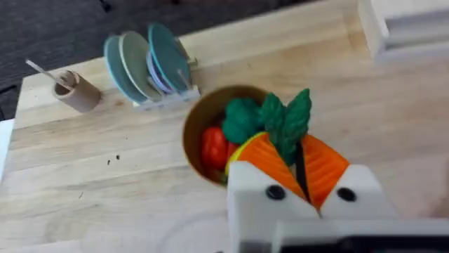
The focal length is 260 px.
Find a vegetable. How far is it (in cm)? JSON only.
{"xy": [214, 141], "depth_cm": 35.8}
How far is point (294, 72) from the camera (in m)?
0.445
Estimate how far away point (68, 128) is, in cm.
50.5
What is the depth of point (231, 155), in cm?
34.9
